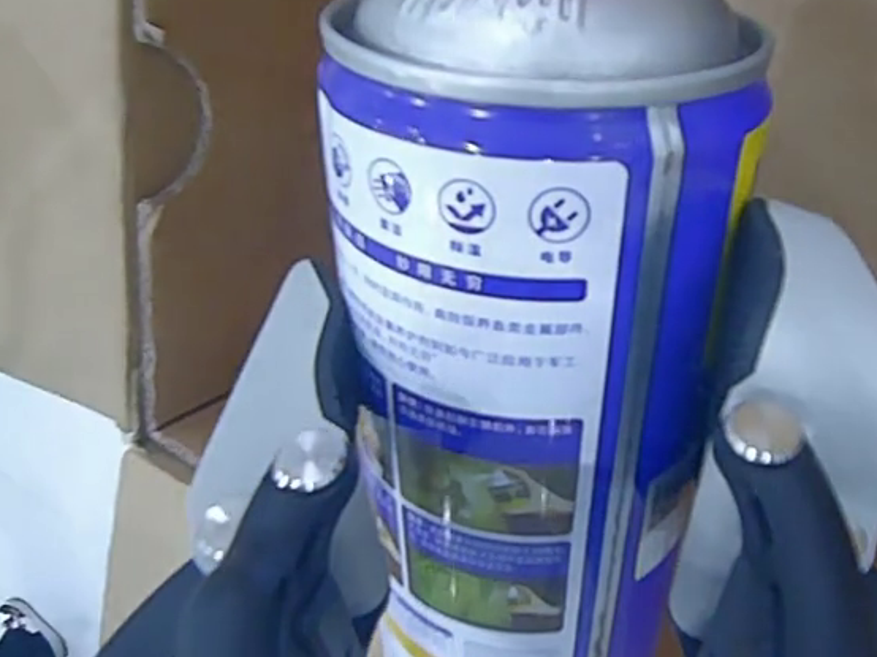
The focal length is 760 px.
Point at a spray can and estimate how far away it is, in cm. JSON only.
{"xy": [540, 98], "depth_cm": 8.5}
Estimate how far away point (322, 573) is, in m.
0.080
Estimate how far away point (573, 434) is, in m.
0.104
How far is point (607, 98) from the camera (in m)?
0.085
